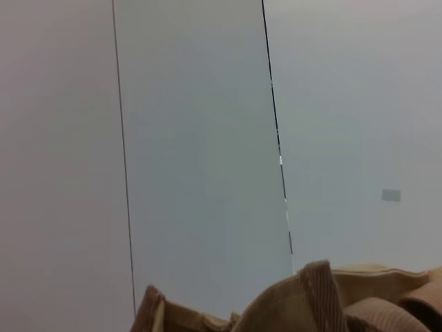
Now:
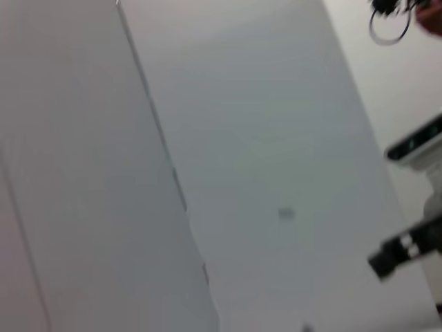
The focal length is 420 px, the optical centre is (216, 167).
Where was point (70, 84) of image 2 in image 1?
[193, 23]
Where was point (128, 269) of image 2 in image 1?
[214, 207]
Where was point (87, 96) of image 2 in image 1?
[206, 38]
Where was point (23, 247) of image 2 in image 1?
[124, 154]
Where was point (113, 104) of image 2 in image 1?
[230, 52]
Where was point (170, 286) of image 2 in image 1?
[253, 239]
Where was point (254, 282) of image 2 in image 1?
[342, 259]
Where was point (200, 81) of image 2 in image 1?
[323, 42]
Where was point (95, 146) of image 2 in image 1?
[205, 86]
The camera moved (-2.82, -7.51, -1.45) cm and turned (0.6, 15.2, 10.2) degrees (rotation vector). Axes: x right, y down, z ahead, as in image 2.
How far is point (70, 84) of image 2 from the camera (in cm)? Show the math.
Match in image 1: (193, 23)
Lens distortion: small
Without the rotation = (193, 23) rotated by (-0.6, -15.2, -10.2) degrees = (51, 36)
Shift in y = 36 − 84 = -48 px
Pixels from centre = 36 − 167 = -131 px
Depth = (focal length × move down − pixels from centre × move ahead) / shift = (420 × (-7.51) − (-131) × (-1.45)) / (-48) = (-3154.2 − 189.95) / (-48) = -3344.15 / (-48) = 69.7 cm
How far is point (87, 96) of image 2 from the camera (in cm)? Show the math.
Match in image 1: (206, 38)
Lens distortion: small
Without the rotation = (206, 38) rotated by (-0.6, -15.2, -10.2) degrees = (68, 51)
Shift in y = 51 − 96 = -45 px
Pixels from centre = 51 − 167 = -116 px
Depth = (focal length × move down − pixels from centre × move ahead) / shift = (420 × (-7.51) − (-116) × (-1.45)) / (-45) = (-3154.2 − 168.2) / (-45) = -3322.4 / (-45) = 73.8 cm
